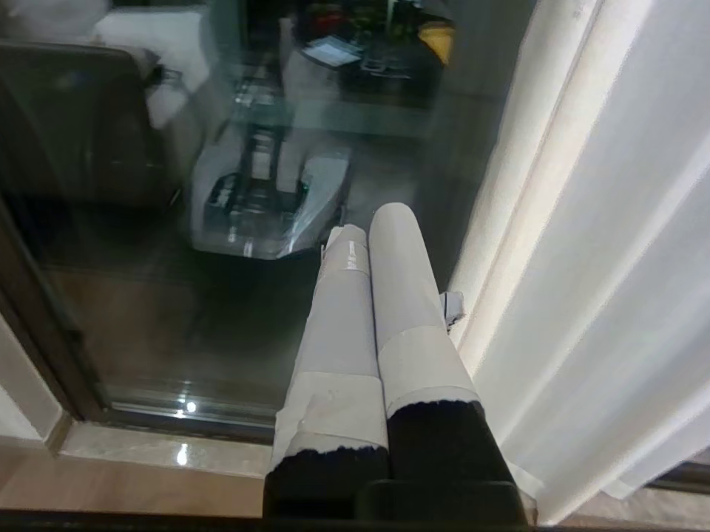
Input: Looking at this photo, what's the depth of the spot at column 82, row 206, in mm? Just the number.
Output: 754
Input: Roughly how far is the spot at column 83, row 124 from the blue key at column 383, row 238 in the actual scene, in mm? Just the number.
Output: Not in view
Input: What depth does the camera see the pale sill at column 149, row 450 at, in mm? Just the number.
Output: 1156
